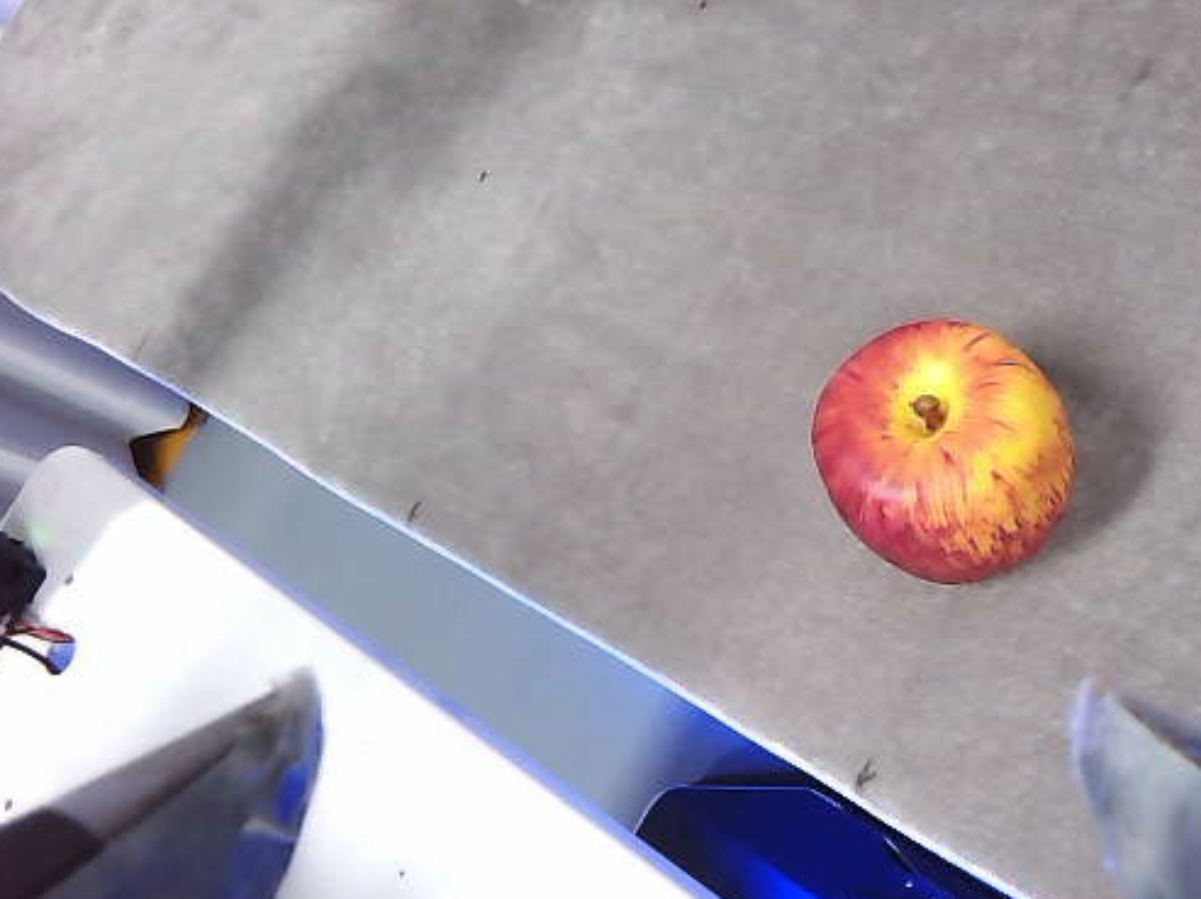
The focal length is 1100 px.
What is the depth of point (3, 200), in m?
0.68
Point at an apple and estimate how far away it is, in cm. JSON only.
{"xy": [943, 451], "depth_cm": 29.0}
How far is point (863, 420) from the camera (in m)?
0.30
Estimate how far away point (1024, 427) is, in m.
0.28
